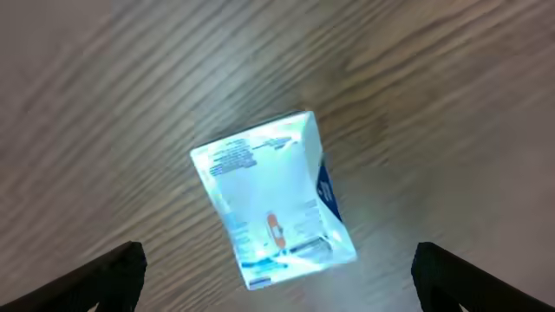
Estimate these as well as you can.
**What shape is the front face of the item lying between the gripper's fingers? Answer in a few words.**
Roughly rectangular

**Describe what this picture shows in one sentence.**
A small white box with blue printing lies on a brown wood-grain surface, with the tips of two black gripper fingers visible at the lower left and right.

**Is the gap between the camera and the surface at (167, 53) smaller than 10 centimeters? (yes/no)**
No.

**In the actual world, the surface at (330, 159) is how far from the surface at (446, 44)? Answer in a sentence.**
Measured point to point, the surface at (330, 159) and the surface at (446, 44) are 11.1 centimeters apart.

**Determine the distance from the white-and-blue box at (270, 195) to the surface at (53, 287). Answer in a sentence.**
From the white-and-blue box at (270, 195) to the surface at (53, 287) it is 12.4 centimeters.

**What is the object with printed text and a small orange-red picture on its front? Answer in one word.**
Box

